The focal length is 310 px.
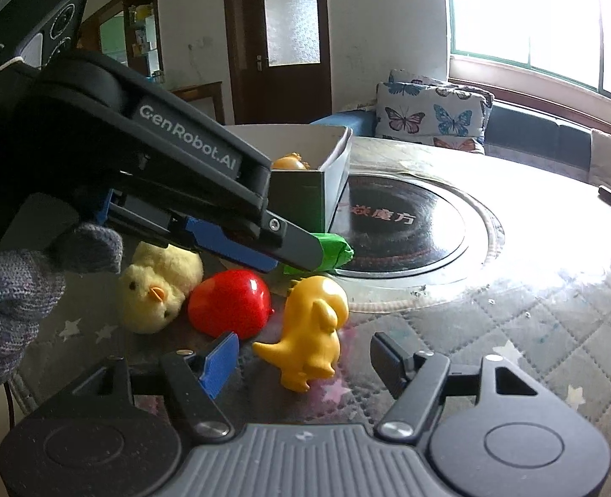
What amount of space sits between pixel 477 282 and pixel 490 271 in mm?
25

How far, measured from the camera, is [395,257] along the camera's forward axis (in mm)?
270

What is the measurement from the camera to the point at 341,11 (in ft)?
5.372

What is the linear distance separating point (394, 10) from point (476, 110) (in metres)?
0.862

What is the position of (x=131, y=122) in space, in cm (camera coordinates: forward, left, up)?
(7.0, 4.6, 3.4)

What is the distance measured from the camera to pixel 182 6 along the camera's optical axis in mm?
2015

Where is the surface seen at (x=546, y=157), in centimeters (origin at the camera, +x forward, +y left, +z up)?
(138.3, -141.2, 54.5)

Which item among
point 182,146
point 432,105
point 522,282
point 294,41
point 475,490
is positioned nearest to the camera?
point 475,490

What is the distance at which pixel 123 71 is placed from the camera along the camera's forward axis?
0.217 feet

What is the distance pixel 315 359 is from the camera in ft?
0.481

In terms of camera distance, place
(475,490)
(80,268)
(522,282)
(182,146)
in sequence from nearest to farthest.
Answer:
(475,490) → (182,146) → (80,268) → (522,282)

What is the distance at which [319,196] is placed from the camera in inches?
10.22

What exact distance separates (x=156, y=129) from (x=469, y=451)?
106 millimetres

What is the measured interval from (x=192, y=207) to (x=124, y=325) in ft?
0.426

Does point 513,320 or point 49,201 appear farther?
point 513,320

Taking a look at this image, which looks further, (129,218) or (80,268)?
(129,218)

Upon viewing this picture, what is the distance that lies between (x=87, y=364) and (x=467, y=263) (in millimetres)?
320

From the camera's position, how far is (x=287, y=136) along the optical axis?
0.426m

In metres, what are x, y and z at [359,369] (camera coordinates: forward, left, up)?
(0.173, -0.032, -0.070)

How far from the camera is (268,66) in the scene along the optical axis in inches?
90.33

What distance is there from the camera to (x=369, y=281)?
0.246 m

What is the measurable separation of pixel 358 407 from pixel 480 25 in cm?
287.5

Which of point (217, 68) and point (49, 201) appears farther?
point (217, 68)
